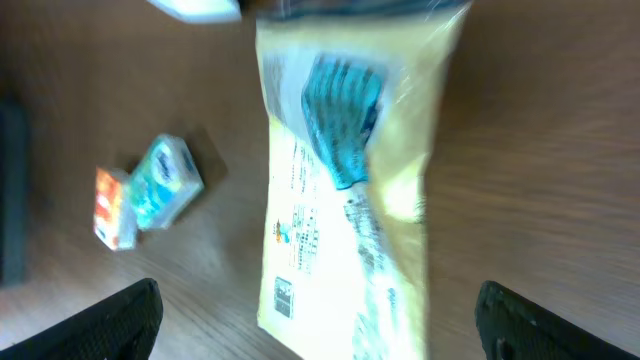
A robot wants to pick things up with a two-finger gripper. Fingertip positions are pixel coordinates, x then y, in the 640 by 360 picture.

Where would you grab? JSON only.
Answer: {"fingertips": [[137, 164], [160, 235]]}

